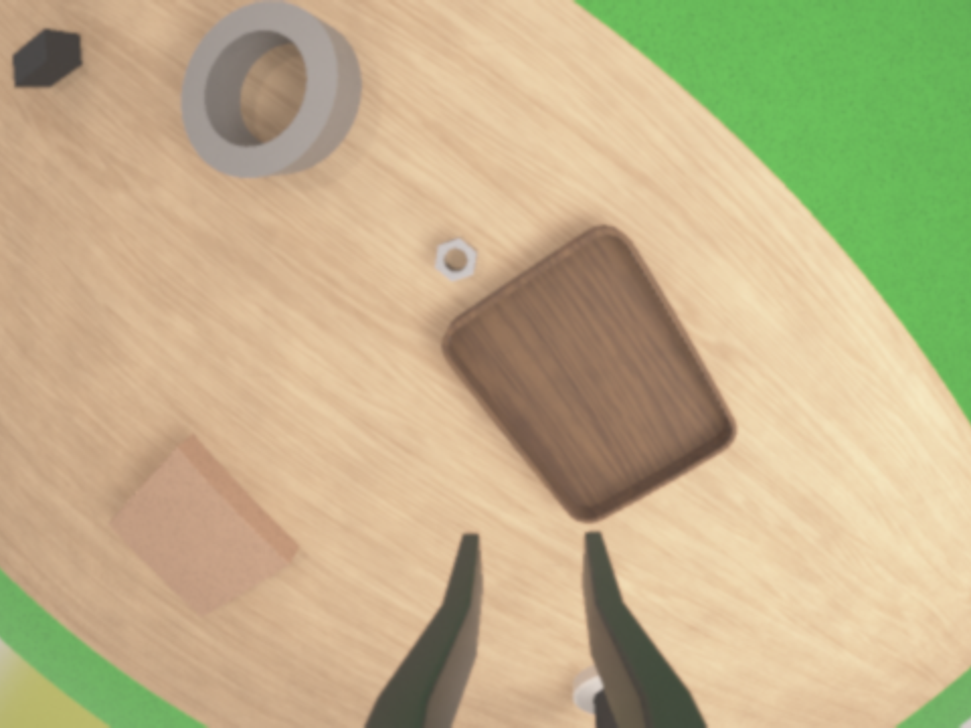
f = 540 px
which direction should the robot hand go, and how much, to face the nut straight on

Left by 2 inches, up by 1 inch

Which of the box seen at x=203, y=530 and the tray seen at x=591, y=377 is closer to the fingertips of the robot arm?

The tray

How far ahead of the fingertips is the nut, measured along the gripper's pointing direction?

10 inches

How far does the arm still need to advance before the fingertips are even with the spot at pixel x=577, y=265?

10 inches

